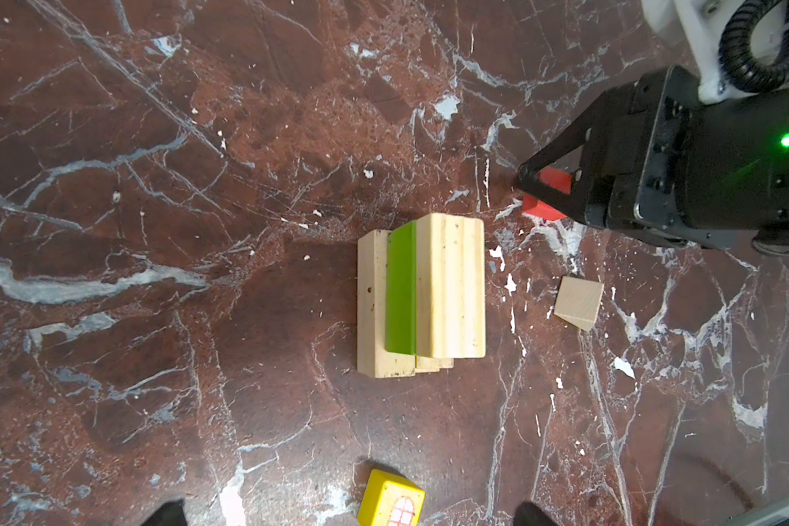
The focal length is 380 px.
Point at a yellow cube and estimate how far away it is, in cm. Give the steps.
Position in the image: (391, 505)
Endpoints: (362, 499), (419, 516)
Span in the image = sqrt((419 - 362)**2 + (516 - 499)**2) = 59 px
True span ~ 3.4 cm
Depth = focal length * true span / span in the image = 380 * 3.4 / 59 = 21.9 cm
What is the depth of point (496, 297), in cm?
27.0
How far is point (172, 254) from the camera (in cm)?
19.5
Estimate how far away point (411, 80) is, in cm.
25.1
